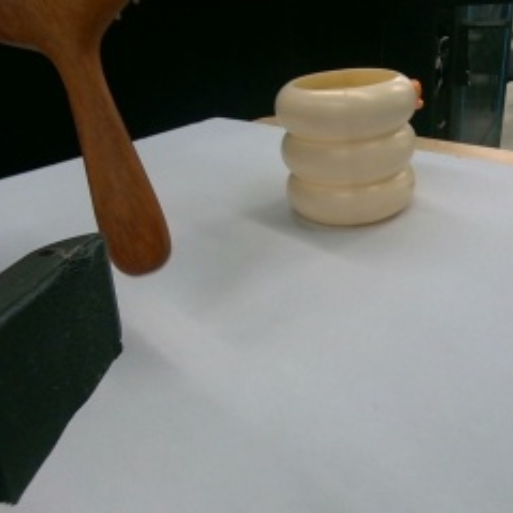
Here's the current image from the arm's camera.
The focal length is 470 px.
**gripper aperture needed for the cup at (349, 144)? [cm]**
~9.5 cm

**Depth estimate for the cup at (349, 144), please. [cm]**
~31.8 cm

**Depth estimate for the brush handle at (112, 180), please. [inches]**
~7.9 in

